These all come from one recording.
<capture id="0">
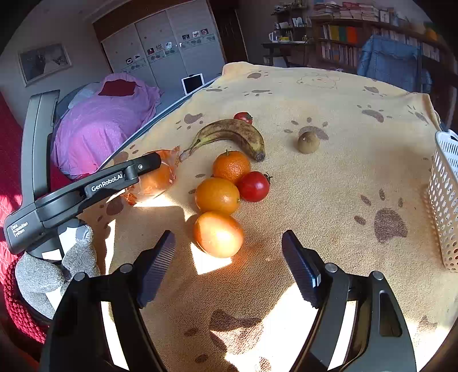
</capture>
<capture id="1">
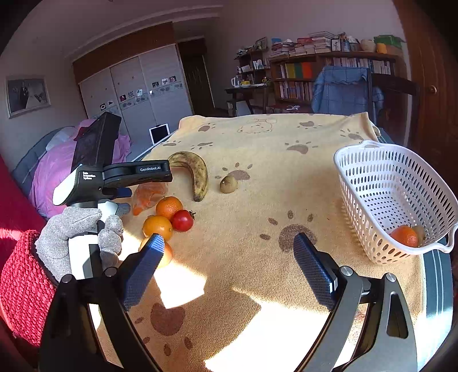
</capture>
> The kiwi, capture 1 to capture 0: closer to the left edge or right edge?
Right edge
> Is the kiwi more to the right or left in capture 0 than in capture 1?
Right
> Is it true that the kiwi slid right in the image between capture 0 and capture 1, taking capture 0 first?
No
